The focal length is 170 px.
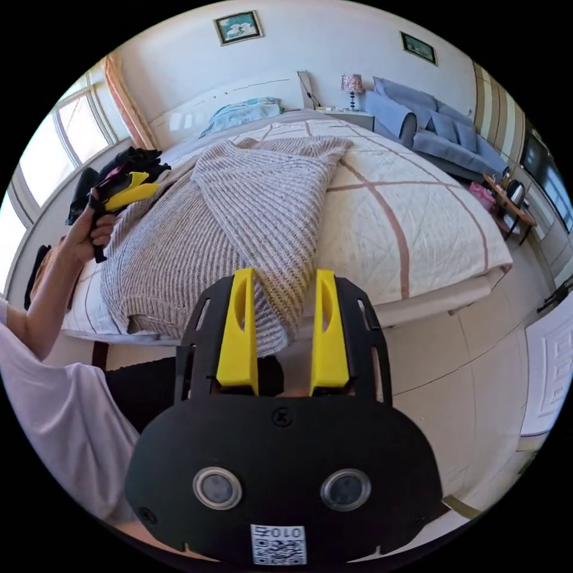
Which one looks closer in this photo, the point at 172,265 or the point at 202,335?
the point at 202,335

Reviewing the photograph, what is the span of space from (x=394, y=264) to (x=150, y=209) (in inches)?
21.96

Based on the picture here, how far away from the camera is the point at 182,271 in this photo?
206mm

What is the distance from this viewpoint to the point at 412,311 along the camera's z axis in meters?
0.245

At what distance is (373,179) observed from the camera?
22.3cm

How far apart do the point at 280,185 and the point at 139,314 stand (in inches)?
12.37

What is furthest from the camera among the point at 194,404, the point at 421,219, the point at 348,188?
the point at 348,188

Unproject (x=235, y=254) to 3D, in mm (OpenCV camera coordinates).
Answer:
(-62, -45, 194)

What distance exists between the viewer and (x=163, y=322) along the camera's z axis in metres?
0.223

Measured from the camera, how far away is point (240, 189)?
0.228 m

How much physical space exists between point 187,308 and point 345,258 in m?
0.220

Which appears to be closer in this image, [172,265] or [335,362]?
[335,362]

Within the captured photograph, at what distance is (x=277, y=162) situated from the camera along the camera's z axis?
239 millimetres

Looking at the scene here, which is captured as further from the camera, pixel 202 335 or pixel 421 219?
pixel 421 219

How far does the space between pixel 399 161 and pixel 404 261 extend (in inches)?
11.91

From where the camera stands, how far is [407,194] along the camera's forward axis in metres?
0.193

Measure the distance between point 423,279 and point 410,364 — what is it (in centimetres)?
64.9

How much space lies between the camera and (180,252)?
0.218 m

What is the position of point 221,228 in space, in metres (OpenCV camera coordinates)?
(-0.090, -0.088, 0.211)

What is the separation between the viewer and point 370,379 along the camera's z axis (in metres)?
0.058

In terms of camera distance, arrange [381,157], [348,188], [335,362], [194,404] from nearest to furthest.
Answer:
1. [194,404]
2. [335,362]
3. [348,188]
4. [381,157]

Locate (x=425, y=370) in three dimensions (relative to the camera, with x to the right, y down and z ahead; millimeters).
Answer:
(633, 358, 549)

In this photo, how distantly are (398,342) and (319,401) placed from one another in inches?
31.35
